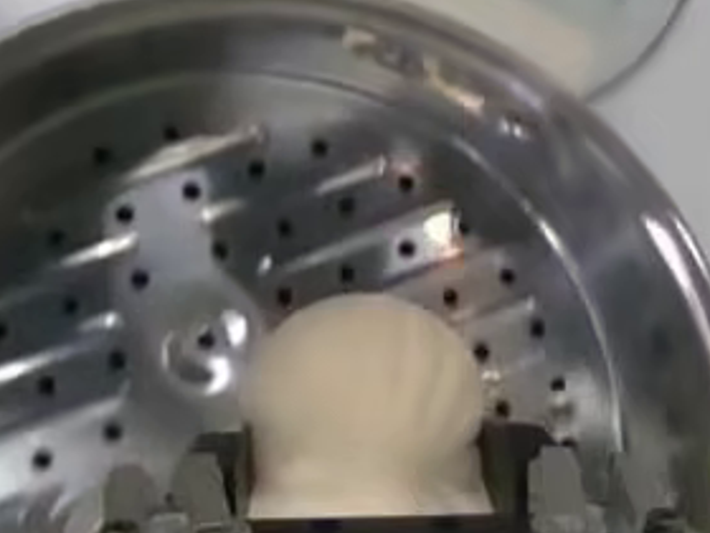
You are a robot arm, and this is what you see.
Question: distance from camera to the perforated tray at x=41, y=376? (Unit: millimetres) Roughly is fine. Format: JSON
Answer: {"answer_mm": 282}

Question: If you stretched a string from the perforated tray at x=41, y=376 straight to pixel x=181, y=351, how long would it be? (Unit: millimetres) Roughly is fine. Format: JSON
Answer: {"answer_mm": 47}

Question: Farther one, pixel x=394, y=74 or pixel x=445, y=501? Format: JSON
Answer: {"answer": "pixel x=394, y=74"}

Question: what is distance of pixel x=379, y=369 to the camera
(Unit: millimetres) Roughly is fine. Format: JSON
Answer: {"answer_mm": 230}

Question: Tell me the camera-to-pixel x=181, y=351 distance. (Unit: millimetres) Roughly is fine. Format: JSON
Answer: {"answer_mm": 292}

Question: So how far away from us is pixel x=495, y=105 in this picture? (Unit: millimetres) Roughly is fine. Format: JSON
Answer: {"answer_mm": 271}

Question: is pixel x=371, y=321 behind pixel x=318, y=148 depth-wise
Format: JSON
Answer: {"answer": false}

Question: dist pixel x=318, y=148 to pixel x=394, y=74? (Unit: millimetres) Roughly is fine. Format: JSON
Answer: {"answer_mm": 47}

